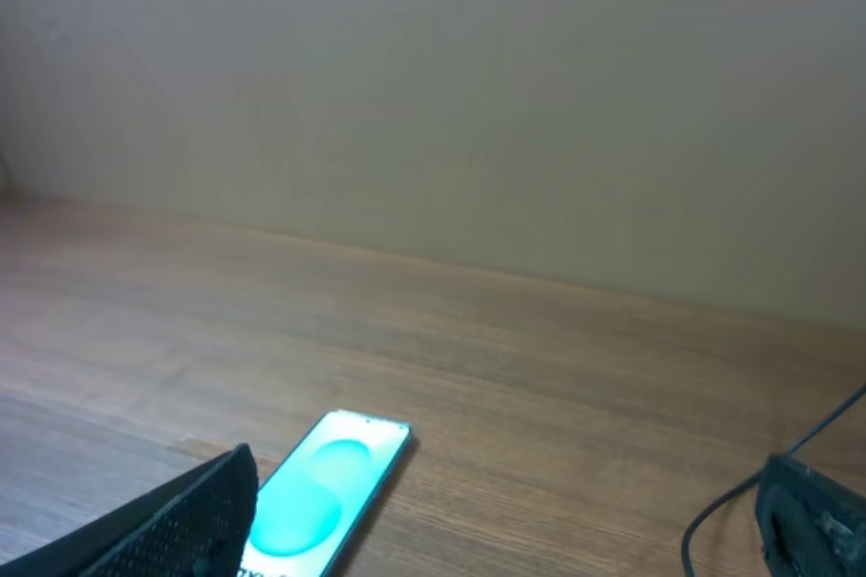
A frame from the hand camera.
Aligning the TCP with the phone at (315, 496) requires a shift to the left.
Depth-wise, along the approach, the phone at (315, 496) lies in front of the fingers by 6.2 in.
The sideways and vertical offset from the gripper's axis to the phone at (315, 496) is 4.6 in to the left and 6.7 in down.
